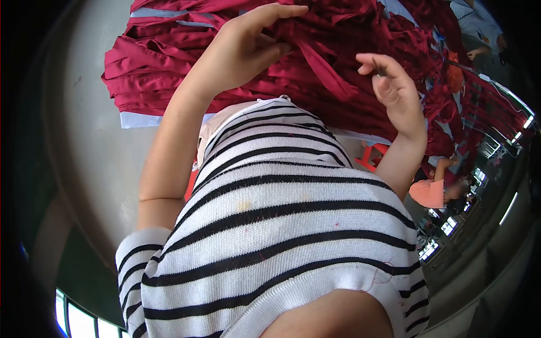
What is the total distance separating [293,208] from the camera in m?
0.113

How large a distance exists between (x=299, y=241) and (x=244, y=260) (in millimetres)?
38

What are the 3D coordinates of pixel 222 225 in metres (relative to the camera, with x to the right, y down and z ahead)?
(-0.035, 0.033, 0.103)

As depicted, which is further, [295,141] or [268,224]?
[295,141]

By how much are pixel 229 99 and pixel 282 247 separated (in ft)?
1.149

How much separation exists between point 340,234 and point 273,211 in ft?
0.179

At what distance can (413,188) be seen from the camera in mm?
1185

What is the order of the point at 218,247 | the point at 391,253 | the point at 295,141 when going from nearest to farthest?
the point at 218,247
the point at 391,253
the point at 295,141

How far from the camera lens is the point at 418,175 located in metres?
1.339

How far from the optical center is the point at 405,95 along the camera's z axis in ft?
0.481

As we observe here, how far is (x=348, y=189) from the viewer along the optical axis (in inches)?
5.12

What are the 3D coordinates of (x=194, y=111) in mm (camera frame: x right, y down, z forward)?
(-85, -63, 153)

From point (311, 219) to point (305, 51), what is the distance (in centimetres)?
17.6

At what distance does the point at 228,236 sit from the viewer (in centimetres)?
10.1

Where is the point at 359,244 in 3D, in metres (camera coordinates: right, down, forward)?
(0.065, 0.057, 0.120)

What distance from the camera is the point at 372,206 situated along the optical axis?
0.126m

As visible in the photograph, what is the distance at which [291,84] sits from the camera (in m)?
0.346

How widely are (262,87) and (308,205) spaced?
298mm

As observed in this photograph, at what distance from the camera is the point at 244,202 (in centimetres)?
11.0

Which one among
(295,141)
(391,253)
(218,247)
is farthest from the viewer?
(295,141)

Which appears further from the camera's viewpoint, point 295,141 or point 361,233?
point 295,141

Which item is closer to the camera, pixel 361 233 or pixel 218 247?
pixel 218 247

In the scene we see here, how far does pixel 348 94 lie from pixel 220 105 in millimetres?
287
